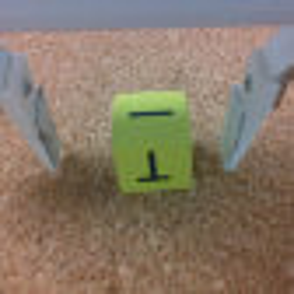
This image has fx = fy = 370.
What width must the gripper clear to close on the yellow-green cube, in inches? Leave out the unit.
1.3

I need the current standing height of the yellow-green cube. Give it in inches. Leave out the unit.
1.4

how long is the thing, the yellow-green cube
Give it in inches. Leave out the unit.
1.8

